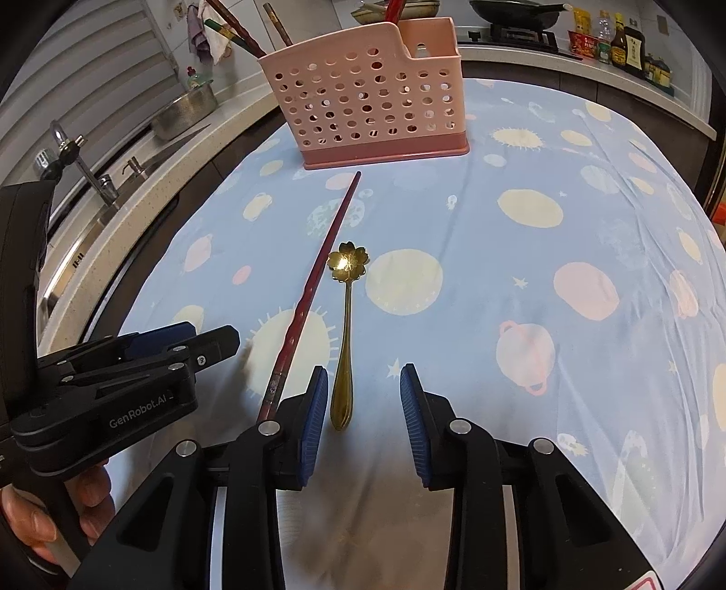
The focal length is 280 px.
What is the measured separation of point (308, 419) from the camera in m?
0.086

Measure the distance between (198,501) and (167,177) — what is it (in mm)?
459

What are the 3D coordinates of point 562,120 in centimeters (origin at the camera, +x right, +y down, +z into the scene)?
(28.1, -26.4, 25.9)

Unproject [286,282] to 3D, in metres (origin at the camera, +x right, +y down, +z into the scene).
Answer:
(-0.056, -0.016, 0.197)

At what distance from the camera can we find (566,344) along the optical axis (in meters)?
0.125

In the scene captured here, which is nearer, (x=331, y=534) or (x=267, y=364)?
(x=331, y=534)

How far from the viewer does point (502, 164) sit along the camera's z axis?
219 mm

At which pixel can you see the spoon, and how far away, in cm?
[345, 327], 16.6 cm

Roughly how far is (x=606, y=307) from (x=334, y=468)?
183mm

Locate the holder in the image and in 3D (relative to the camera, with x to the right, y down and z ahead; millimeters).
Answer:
(363,100), at (-2, -187, 208)

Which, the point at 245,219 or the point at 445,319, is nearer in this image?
the point at 445,319

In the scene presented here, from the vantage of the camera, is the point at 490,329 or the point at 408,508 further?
the point at 490,329

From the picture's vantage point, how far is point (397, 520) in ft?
0.334

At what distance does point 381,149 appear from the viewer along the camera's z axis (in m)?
0.252

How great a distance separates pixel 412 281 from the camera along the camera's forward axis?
0.565 feet

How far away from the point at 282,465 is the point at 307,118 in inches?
11.35

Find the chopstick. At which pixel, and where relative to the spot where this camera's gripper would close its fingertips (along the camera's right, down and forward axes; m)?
(313, 290), offset (-0.035, -0.046, 0.057)

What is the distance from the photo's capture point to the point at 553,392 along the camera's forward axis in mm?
115

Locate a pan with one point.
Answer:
(512,11)

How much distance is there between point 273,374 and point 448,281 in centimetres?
11.9

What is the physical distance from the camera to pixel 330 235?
21.3 cm
